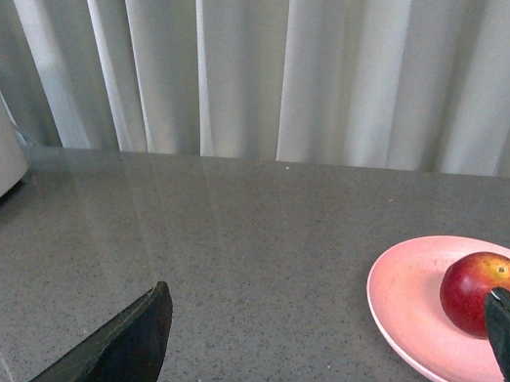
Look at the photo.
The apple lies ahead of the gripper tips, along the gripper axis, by 205 mm.
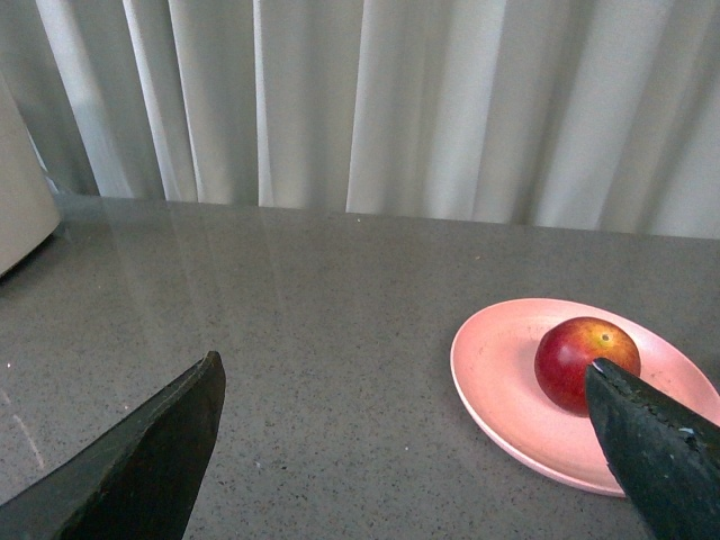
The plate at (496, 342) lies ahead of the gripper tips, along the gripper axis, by 287 mm.
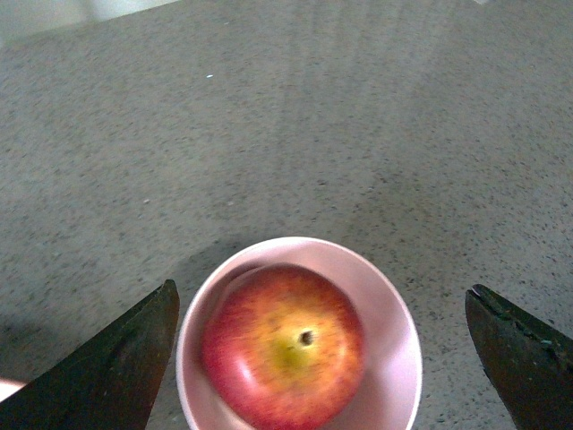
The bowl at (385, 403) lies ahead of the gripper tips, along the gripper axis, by 28 mm.
